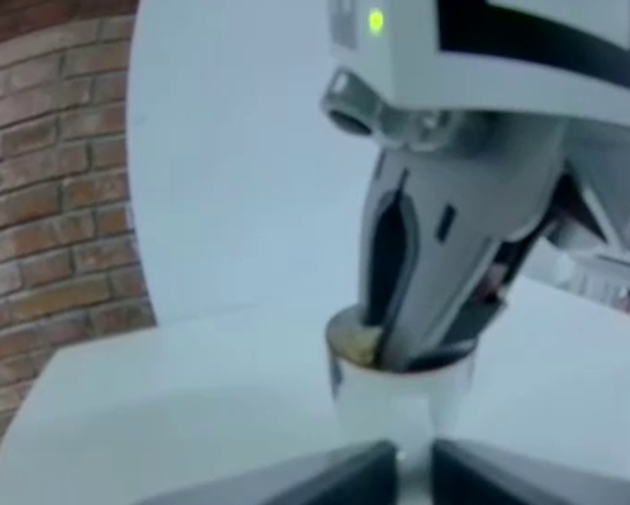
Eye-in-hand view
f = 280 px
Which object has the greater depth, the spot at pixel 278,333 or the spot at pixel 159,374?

The spot at pixel 278,333, it's more distant.

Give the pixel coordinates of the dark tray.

I'd need a view that shows the dark tray, and this one doesn't.

